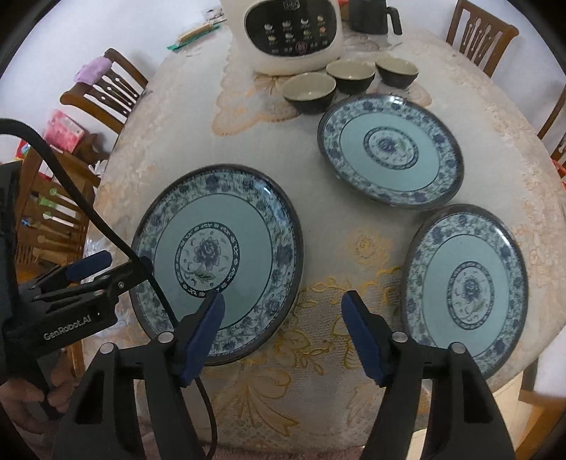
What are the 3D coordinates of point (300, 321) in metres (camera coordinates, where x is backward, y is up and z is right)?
(-0.155, -0.063, 0.013)

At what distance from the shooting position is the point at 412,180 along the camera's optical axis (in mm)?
165

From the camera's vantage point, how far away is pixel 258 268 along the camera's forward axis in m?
0.168

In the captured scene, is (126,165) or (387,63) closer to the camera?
(387,63)

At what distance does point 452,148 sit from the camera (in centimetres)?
15.7

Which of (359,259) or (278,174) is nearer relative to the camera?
(359,259)

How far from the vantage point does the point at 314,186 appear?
0.188 m

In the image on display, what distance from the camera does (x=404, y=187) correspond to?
6.50 inches

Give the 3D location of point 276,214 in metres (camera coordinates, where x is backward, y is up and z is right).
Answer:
(-0.173, 0.018, -0.006)

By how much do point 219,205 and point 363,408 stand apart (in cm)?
21.4

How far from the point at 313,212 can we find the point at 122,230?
240 mm

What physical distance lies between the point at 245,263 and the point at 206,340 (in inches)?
3.69

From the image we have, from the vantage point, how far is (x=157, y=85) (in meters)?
0.375

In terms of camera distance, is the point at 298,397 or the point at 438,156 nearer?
the point at 298,397

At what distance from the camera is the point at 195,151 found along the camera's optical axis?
0.238 m

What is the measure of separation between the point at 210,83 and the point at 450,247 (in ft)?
1.371

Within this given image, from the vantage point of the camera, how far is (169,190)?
200mm
